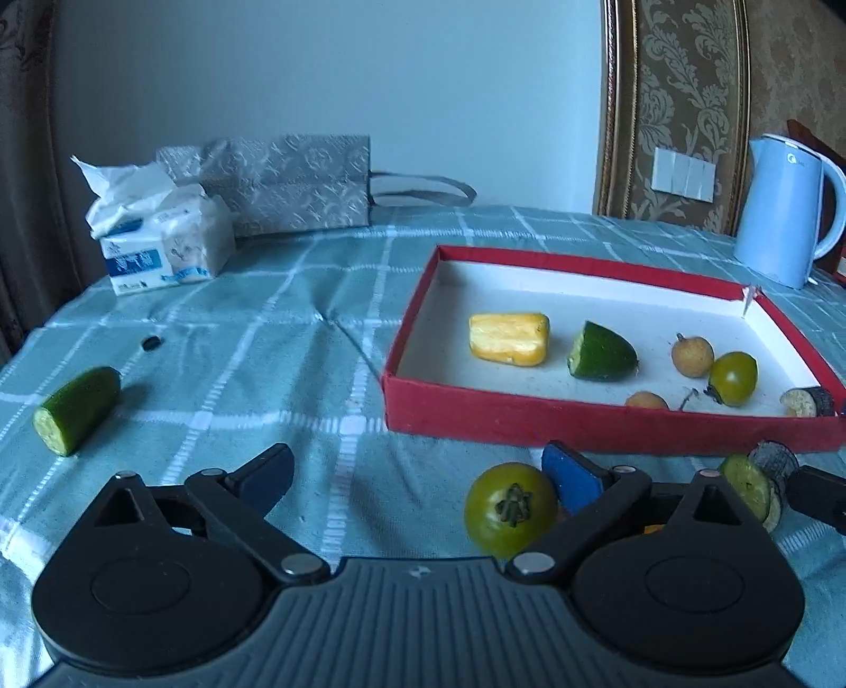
> how long the yellow block @ column 508, row 338 in real life
About 4.7 centimetres
> Depth reading at the loose green tomato @ column 510, row 510?
About 11.3 centimetres
> I'd like to know the width of the yellow block @ column 508, row 338.
About 3.0 centimetres
> Of the counter @ column 264, row 328 and the yellow block @ column 508, row 338, which one is farther from the camera?
The counter
